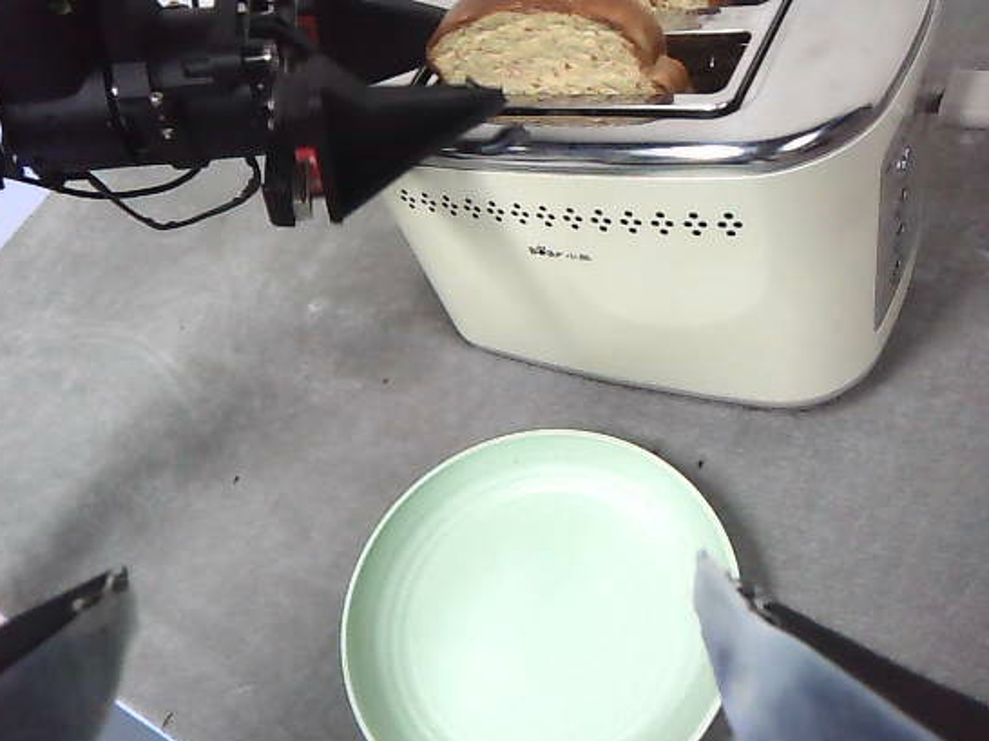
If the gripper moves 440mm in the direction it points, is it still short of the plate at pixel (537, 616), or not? Nope
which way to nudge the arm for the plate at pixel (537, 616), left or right Right
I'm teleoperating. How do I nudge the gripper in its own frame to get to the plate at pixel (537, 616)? Right 59mm, down 169mm and forward 242mm
